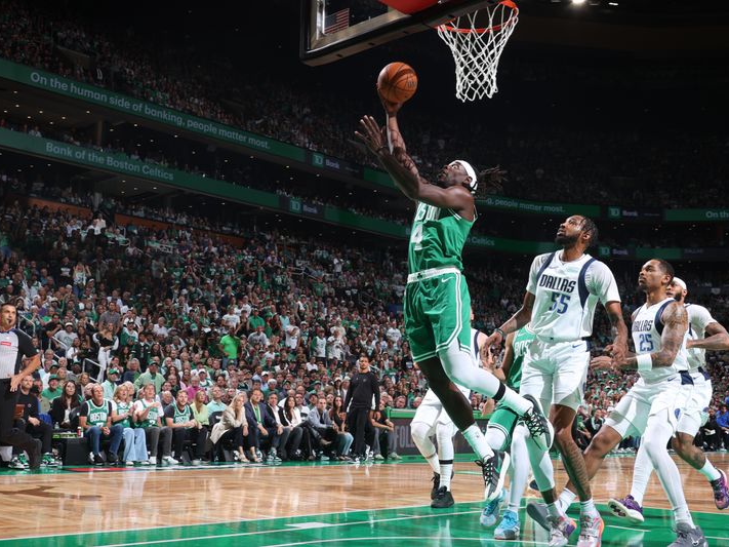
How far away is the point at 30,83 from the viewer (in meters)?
24.1

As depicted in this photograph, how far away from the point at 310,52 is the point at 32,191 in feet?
65.8

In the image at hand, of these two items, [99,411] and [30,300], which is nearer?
[99,411]

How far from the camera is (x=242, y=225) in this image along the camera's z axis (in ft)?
111

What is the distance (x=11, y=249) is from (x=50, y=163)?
8.06m

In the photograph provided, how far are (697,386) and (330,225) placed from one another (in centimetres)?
2777

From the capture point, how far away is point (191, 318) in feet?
67.3

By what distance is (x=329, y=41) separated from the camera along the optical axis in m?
8.39

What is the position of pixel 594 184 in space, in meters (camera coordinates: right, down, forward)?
(12.31, -4.78, 43.79)

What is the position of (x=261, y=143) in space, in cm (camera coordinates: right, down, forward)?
(-383, -486, 3060)

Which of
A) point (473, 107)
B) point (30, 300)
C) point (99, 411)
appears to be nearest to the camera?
point (99, 411)

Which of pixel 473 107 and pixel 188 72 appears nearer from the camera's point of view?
pixel 188 72

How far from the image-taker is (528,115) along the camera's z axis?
4358 centimetres

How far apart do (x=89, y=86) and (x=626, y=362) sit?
76.5 feet

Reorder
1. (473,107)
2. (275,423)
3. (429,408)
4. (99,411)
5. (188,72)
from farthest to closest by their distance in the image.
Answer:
1. (473,107)
2. (188,72)
3. (275,423)
4. (99,411)
5. (429,408)

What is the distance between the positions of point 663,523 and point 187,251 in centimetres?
1938

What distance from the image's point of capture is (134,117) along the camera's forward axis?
1065 inches

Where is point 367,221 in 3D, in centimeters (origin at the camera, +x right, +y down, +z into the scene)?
(13, -220, 3450)

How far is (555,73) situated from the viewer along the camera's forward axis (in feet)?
131

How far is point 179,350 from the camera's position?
60.0 feet

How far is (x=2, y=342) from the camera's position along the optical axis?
8.72 metres

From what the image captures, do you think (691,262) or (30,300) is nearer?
(30,300)

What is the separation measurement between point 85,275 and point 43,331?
155 inches
